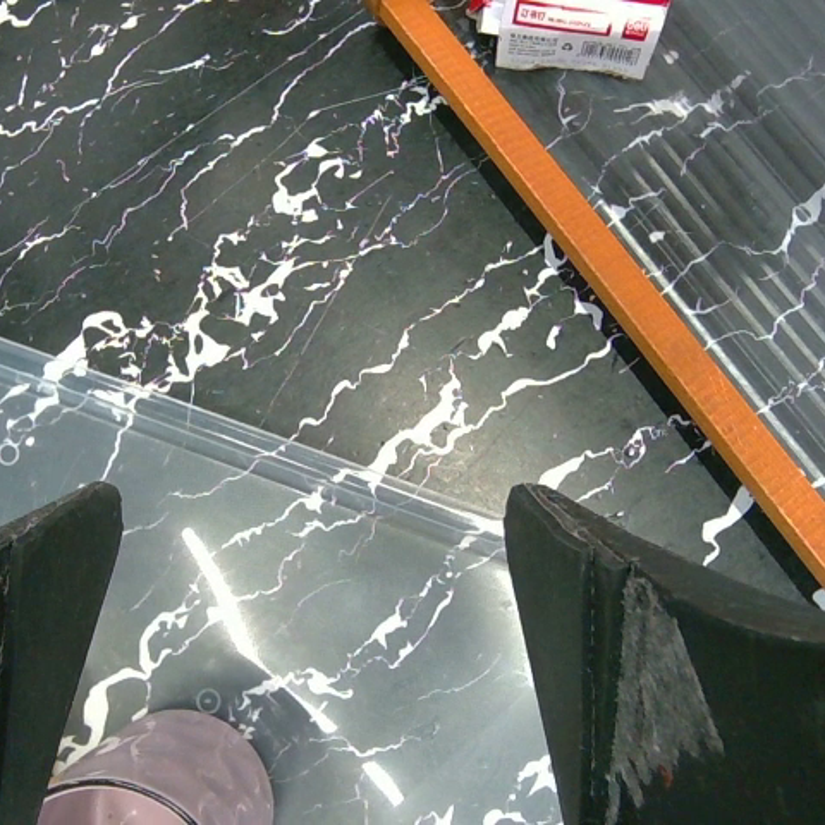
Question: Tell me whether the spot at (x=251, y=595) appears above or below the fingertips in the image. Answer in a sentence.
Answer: The spot at (x=251, y=595) appears below the fingertips in the image.

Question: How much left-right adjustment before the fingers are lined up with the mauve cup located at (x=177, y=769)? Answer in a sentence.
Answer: It comes to 0.052 m left.

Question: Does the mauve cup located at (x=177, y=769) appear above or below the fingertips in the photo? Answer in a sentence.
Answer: In the photo, the mauve cup located at (x=177, y=769) is below the fingertips.

